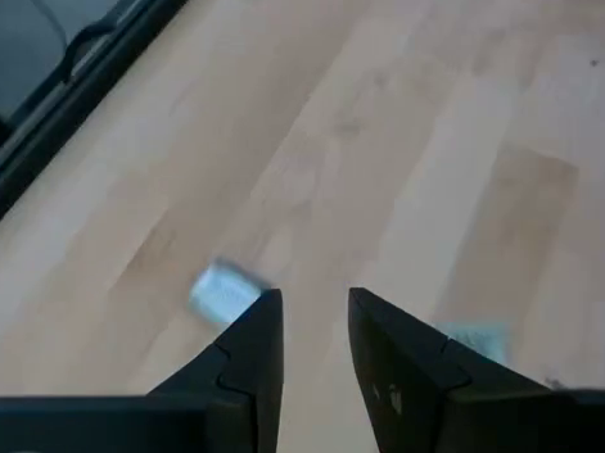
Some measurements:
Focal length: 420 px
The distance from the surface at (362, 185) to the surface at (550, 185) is 12.3 centimetres.
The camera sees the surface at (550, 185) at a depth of 28.6 centimetres.
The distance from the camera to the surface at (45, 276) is 28.1 centimetres.
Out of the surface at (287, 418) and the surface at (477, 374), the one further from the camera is the surface at (287, 418).
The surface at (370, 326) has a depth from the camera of 8.7 centimetres.
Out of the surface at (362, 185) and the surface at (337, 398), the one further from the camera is the surface at (362, 185).
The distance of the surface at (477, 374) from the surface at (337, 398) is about 19.1 centimetres.
